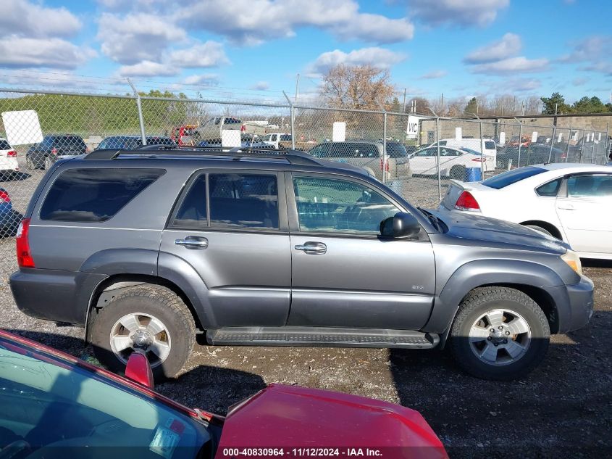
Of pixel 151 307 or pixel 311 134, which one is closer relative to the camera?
pixel 151 307

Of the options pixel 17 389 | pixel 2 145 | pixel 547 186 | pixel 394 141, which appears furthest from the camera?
pixel 394 141

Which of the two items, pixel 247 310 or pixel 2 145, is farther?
pixel 2 145

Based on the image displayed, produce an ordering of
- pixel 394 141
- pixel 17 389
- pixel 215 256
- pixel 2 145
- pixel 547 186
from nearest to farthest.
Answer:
pixel 17 389 → pixel 215 256 → pixel 547 186 → pixel 2 145 → pixel 394 141

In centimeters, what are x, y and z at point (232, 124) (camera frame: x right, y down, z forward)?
(-139, -199, 848)

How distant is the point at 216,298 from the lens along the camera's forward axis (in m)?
3.57

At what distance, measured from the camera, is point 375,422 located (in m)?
1.76

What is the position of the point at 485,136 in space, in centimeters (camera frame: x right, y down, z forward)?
(1284, -663, 3200)

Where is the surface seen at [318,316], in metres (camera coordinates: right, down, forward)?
(0.10, 0.71, 3.63)

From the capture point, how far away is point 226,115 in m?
8.14

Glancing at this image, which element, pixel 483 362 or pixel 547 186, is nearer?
pixel 483 362

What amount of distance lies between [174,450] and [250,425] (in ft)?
0.93

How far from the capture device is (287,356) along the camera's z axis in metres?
4.26

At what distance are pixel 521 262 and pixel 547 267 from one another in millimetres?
229

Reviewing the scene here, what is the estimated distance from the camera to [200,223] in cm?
362

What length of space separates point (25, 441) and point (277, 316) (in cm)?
227

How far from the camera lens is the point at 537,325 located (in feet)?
12.1

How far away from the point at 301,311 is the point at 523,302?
1.83 meters

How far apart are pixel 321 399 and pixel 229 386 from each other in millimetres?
2032

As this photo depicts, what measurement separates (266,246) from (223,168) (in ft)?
2.51

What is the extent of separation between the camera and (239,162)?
380cm

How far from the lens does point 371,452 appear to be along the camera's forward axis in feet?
5.18

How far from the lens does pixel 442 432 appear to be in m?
3.18
